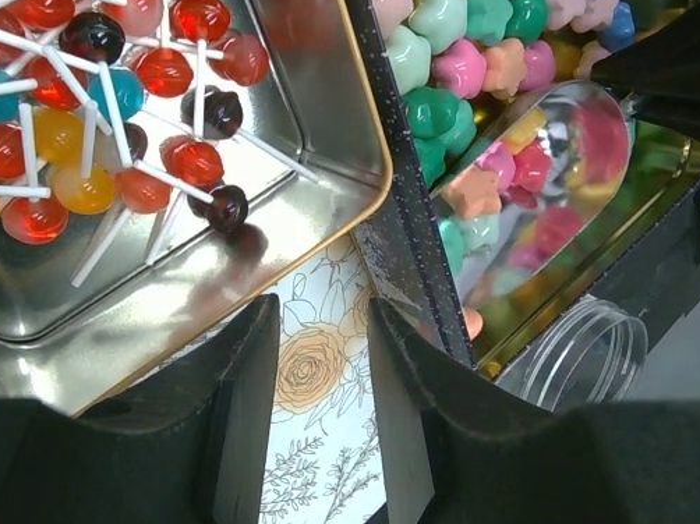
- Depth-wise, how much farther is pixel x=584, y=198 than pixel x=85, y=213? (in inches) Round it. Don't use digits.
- four inches
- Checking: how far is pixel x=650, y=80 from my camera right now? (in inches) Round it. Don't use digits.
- eight inches
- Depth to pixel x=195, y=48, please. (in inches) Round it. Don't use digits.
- six inches
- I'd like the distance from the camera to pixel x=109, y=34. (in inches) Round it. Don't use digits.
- five inches
